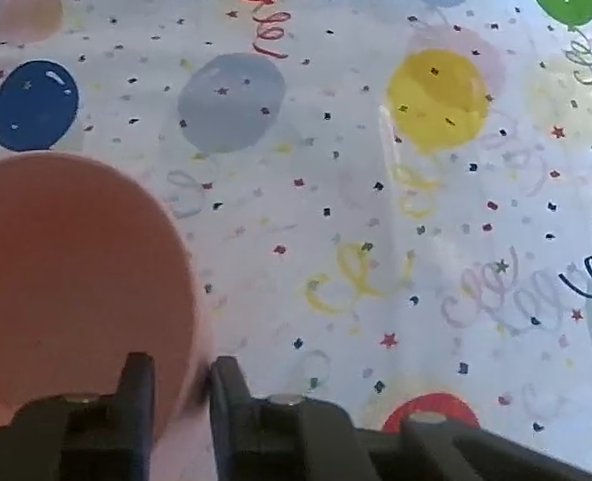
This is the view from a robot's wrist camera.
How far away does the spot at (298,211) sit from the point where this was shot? 24.7 centimetres
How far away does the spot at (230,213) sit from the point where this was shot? 24.9 centimetres
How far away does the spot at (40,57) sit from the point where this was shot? 29.6 centimetres
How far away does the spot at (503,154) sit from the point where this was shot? 25.3 centimetres
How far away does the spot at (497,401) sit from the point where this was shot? 20.8 centimetres
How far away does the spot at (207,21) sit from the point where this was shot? 29.6 centimetres
